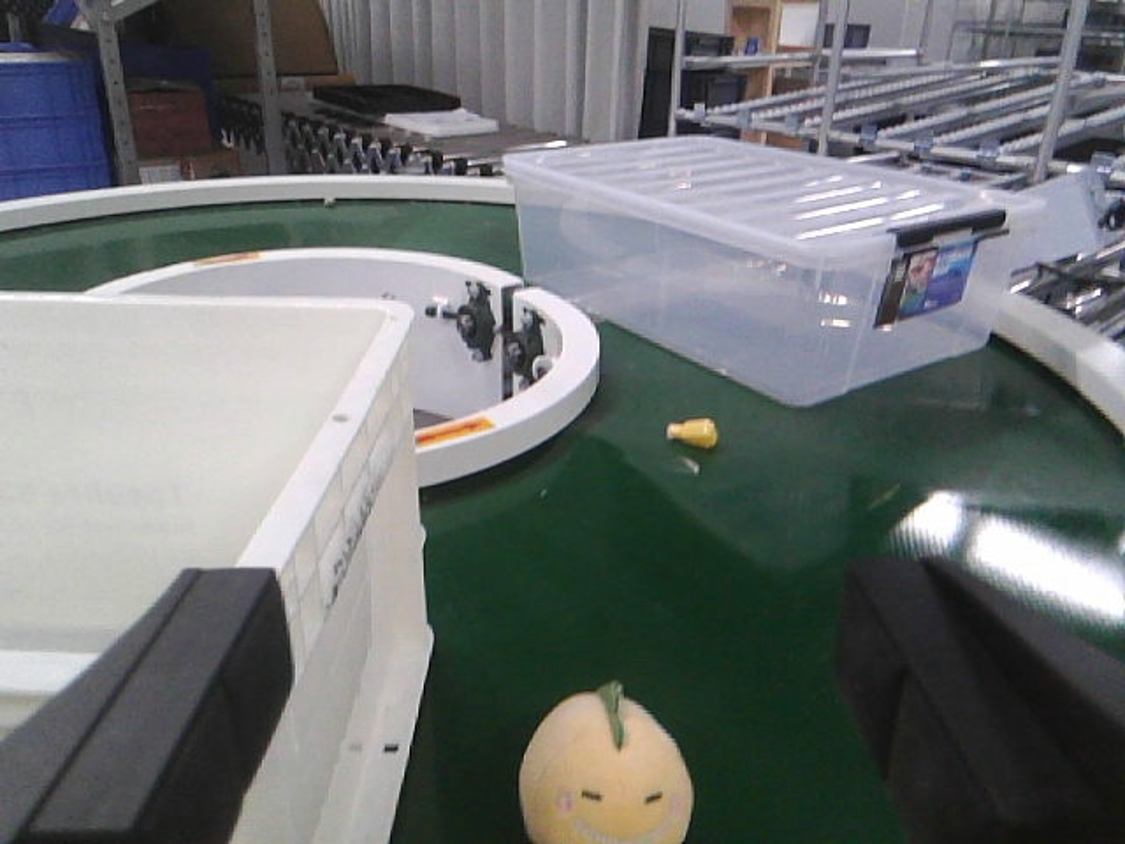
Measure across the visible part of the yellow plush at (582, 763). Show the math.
Physical size ≈ 7.2 cm
Endpoints: (522, 763), (684, 763)
Apparent size = 684 - 522 = 162 px
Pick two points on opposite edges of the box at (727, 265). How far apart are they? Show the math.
Physical size ≈ 60.2 cm
Endpoints: (519, 226), (994, 316)
Apparent size = sqrt((994 - 519)^2 + (316 - 226)^2) = 483 px
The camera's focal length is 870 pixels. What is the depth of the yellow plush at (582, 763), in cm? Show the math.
Distance = focal length * physical size / apparent size = 870 * 7.2 / 162 = 38.7 cm
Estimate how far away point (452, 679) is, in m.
0.520
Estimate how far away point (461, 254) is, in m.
1.441
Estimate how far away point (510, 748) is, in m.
0.473
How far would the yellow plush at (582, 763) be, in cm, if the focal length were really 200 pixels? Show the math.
Distance = focal length * physical size / apparent size = 200 * 7.2 / 162 = 8.9 cm
